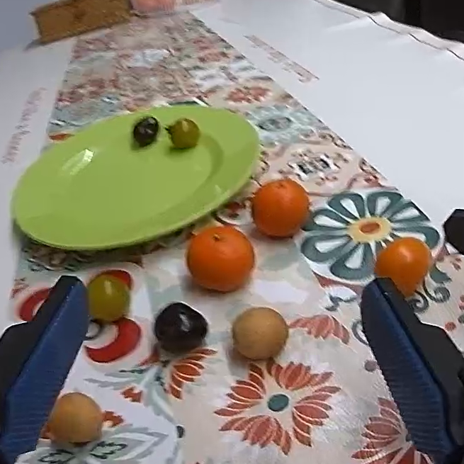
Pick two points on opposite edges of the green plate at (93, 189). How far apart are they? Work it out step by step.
Real size ≈ 21.7 cm
Edge pixels: (12, 209), (259, 144)
Size in pixels = √((259 - 12)² + (209 - 144)²) = 255 px
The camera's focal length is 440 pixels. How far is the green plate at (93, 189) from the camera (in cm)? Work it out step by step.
Distance from the camera = focal length · real size / size in pixels = 440 · 21.7 / 255 = 37.4 cm
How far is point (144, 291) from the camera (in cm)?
26.7
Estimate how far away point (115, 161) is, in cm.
41.2
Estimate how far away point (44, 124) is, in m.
0.55
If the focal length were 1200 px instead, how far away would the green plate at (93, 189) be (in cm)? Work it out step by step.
Distance from the camera = focal length · real size / size in pixels = 1200 · 21.7 / 255 = 102.1 cm
